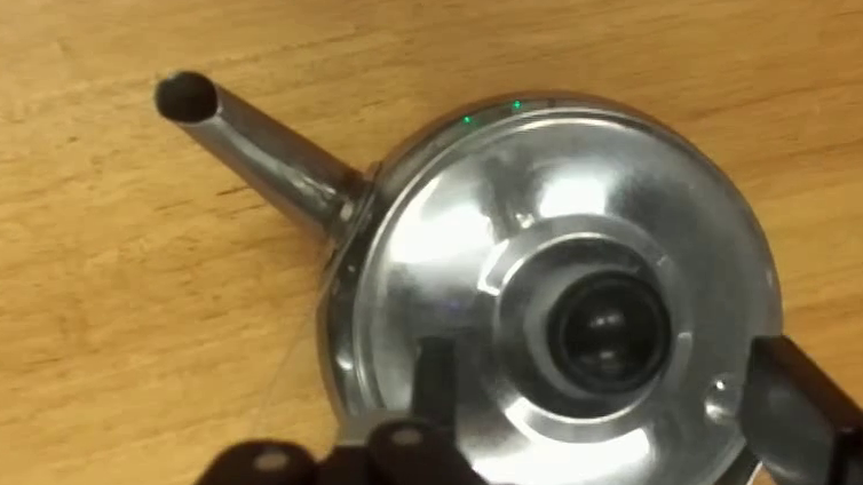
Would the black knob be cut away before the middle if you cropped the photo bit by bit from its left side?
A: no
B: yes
A
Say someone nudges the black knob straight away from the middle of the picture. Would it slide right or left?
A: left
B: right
B
